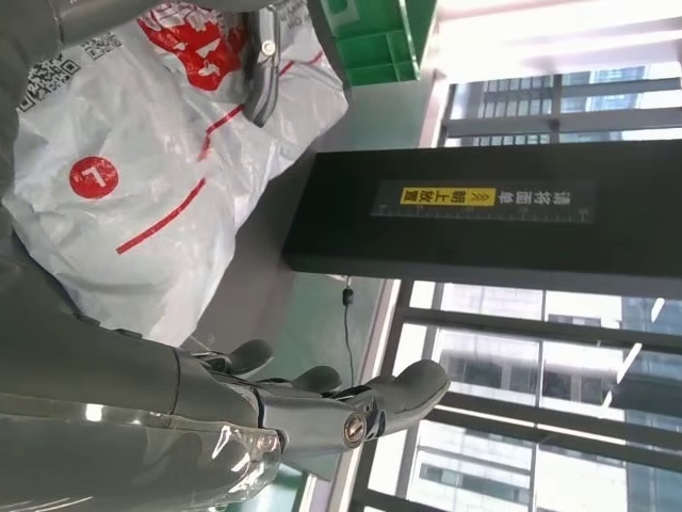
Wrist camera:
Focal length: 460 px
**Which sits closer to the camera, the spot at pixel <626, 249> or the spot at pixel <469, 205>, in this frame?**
spot at pixel <626, 249>

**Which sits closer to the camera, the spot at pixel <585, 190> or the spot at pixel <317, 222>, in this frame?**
spot at pixel <585, 190>

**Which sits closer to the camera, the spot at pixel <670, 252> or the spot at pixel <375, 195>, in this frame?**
spot at pixel <670, 252>

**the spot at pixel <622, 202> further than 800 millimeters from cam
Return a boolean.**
false

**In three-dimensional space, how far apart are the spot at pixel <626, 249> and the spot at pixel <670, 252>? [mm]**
29

